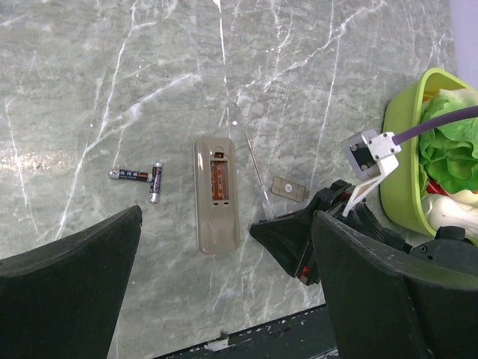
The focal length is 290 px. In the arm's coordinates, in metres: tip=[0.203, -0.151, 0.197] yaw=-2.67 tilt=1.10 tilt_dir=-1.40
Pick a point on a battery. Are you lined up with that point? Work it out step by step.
Battery: pixel (157, 167)
Where the gripper would land, going straight down: (145, 218)
Error right in the picture ≈ 0.006 m
Error up in the picture ≈ 0.054 m
Picture right, in the arm's axes = (cos(yaw), sin(yaw)) = (cos(-2.67), sin(-2.67)) = (-0.891, -0.454)
Picture up, in the arm's axes = (-sin(yaw), cos(yaw)) = (0.454, -0.891)
Move = error right * picture right + error up * picture up = 0.006 * (-0.891, -0.454) + 0.054 * (0.454, -0.891) = (0.019, -0.051) m
Goal = tip + move = (0.203, -0.151) + (0.019, -0.051) = (0.222, -0.202) m
Distance to move = sqrt(0.019^2 + (-0.051)^2) = 0.054 m
Lined up (within 0.02 m)? 0.054 >= 0.02, so no
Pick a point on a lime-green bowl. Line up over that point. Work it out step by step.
Lime-green bowl: pixel (400, 187)
Where the gripper would land, going straight down: (145, 218)
Error right in the picture ≈ 0.360 m
Error up in the picture ≈ 0.051 m
Picture right, in the arm's axes = (cos(yaw), sin(yaw)) = (cos(-2.67), sin(-2.67)) = (-0.891, -0.454)
Picture up, in the arm's axes = (-sin(yaw), cos(yaw)) = (0.454, -0.891)
Move = error right * picture right + error up * picture up = 0.360 * (-0.891, -0.454) + 0.051 * (0.454, -0.891) = (-0.298, -0.209) m
Goal = tip + move = (0.203, -0.151) + (-0.298, -0.209) = (-0.095, -0.360) m
Distance to move = sqrt((-0.298)^2 + (-0.209)^2) = 0.364 m
Lined up to begin with (within 0.02 m)? 0.364 >= 0.02, so no
